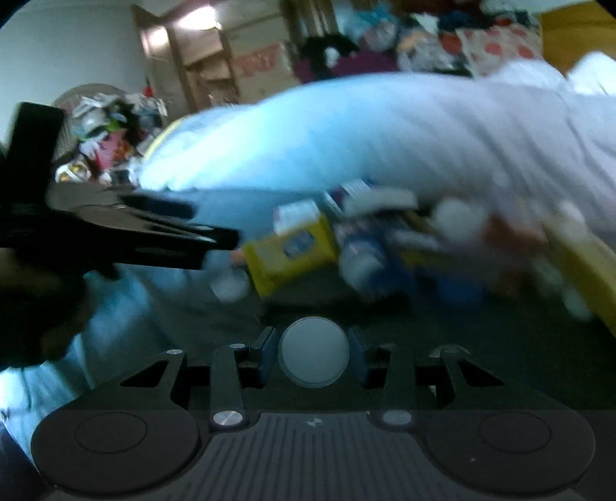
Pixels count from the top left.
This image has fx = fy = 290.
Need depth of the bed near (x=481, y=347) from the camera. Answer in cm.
It's roughly 16.2 cm from the lens.
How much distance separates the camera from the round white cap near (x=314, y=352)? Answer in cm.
Estimated at 12.8 cm.
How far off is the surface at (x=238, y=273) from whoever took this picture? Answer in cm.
Around 31.3 cm.
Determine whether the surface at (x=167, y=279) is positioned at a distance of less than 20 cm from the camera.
no
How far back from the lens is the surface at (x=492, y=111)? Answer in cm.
28.8 cm from the camera.
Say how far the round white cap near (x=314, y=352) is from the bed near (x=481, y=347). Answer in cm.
Looks like 11.6 cm.
